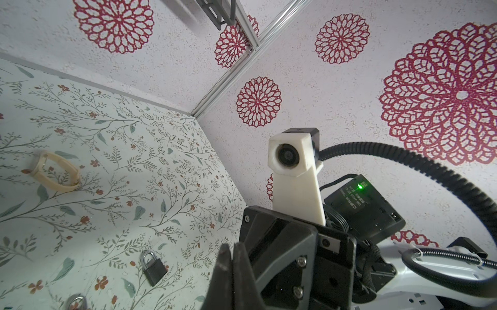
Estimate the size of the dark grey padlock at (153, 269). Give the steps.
True size: about 5.4 cm
Opposite edges: (143, 252), (160, 279)
Apparent size = sqrt((160 - 143)^2 + (279 - 252)^2) = 32 px
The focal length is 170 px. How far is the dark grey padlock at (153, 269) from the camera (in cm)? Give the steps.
Distance = focal length * true size / apparent size = 170 * 5.4 / 32 = 28.7 cm
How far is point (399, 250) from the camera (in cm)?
25.4
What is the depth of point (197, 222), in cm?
46.2
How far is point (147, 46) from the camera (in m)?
0.52
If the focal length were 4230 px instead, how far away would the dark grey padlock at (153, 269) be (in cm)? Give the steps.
Distance = focal length * true size / apparent size = 4230 * 5.4 / 32 = 713.8 cm
